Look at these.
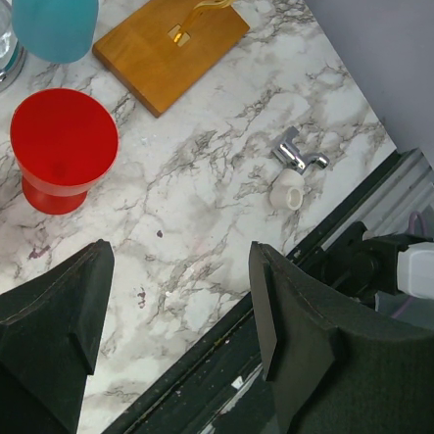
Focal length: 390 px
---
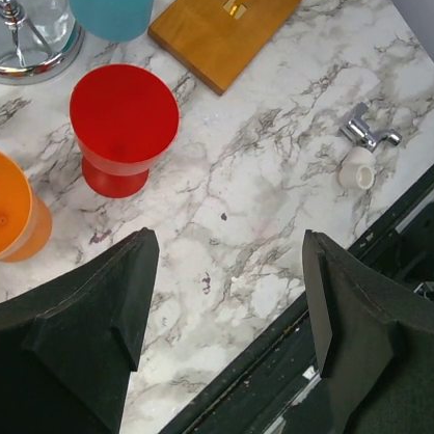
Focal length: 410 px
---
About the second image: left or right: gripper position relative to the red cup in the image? right
